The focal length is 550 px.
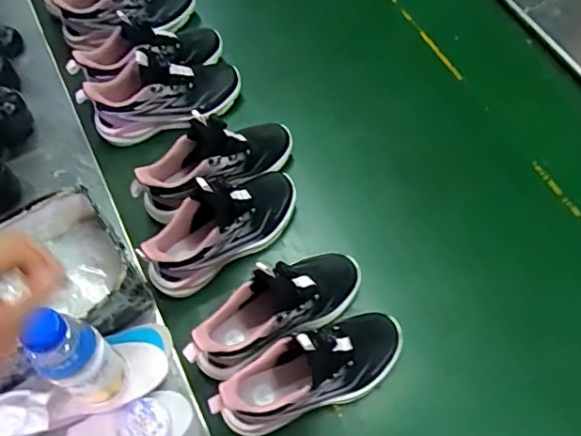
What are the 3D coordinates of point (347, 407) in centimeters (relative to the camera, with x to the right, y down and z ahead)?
(7.3, 24.4, 70.9)

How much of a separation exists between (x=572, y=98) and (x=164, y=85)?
0.679 metres

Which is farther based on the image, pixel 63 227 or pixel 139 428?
pixel 63 227

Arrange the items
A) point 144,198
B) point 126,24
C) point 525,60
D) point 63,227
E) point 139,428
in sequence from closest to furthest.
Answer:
point 139,428 → point 63,227 → point 144,198 → point 126,24 → point 525,60

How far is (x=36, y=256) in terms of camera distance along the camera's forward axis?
40.0 cm

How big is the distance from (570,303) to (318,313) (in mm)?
376

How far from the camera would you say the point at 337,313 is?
755 mm

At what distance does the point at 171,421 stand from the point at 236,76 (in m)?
0.541

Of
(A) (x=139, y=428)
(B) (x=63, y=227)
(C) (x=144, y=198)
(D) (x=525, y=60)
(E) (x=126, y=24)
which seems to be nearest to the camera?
(A) (x=139, y=428)

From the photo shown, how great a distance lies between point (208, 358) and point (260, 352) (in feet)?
0.219

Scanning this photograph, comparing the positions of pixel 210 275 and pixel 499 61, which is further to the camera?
pixel 499 61

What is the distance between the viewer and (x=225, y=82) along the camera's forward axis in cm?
91.1

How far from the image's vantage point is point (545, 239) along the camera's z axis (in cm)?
81.8

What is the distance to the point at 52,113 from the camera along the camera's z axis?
35.20 inches

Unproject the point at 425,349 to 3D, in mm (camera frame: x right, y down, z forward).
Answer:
(205, 200, 838)

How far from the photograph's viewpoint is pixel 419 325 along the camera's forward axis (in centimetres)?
84.2

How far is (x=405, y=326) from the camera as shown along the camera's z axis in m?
0.844

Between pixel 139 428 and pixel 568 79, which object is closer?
pixel 139 428

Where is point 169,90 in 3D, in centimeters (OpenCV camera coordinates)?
(-18.6, -19.6, 84.8)

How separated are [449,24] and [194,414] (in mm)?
801

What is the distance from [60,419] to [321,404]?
0.316 m

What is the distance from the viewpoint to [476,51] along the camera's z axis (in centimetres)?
100.7

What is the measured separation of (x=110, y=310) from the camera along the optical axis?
0.636 metres
